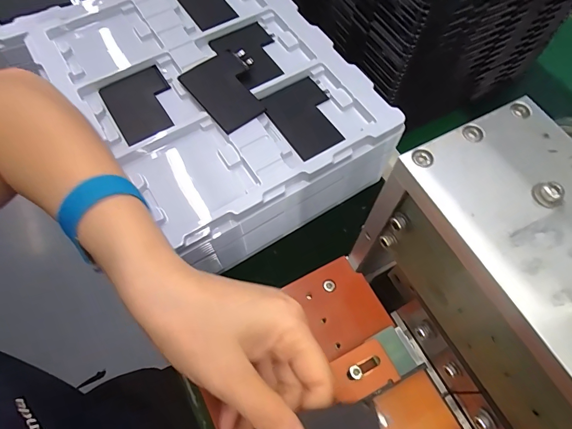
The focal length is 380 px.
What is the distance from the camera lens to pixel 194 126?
35.8 cm

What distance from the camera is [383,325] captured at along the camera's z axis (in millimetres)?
262

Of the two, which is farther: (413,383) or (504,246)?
(413,383)

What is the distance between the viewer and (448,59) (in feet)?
1.270

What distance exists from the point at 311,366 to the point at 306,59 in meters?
0.313

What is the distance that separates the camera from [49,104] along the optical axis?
26.3 centimetres

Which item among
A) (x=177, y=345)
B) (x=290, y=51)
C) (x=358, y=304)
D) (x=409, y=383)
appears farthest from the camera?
(x=290, y=51)

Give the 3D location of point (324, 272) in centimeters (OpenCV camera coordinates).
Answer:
(3.0, 4.4, 28.5)

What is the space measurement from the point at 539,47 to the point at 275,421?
0.551 metres

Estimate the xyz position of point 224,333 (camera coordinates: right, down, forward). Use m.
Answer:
(-0.030, 0.058, 0.183)

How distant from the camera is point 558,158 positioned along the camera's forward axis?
0.172 m

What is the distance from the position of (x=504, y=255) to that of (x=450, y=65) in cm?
31.7

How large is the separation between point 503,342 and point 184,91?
34.6 cm

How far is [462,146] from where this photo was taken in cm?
17.5

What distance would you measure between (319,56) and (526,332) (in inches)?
12.95

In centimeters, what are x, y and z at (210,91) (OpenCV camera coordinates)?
(-7.6, -12.3, 37.6)

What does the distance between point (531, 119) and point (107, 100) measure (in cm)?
38.1

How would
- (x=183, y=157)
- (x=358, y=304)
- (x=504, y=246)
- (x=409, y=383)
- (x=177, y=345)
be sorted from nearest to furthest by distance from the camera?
(x=504, y=246) → (x=177, y=345) → (x=409, y=383) → (x=358, y=304) → (x=183, y=157)

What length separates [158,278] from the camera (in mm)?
195

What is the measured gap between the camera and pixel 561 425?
15.7 centimetres

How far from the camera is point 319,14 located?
444mm

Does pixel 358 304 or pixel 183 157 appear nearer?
pixel 358 304
